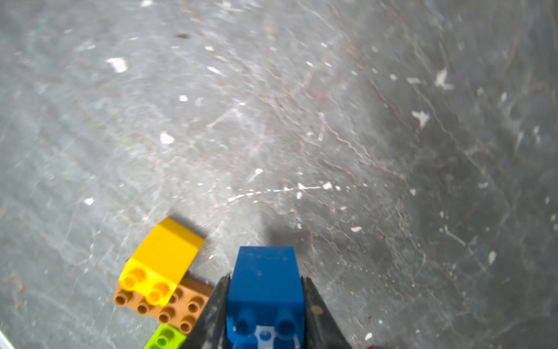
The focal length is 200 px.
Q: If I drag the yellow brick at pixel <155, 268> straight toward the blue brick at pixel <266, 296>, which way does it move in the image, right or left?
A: right
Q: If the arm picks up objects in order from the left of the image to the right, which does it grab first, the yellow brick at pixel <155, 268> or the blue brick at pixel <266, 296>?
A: the yellow brick
